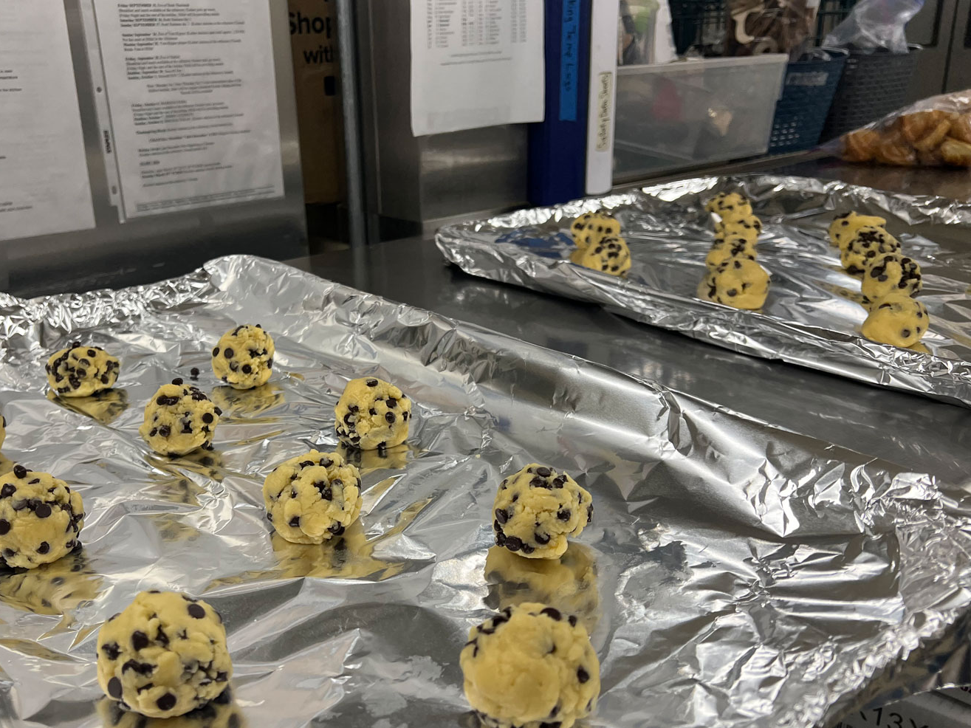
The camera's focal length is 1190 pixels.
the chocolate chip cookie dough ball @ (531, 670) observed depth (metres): 0.425
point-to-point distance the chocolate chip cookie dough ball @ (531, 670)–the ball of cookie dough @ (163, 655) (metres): 0.135
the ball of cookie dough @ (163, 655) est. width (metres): 0.049
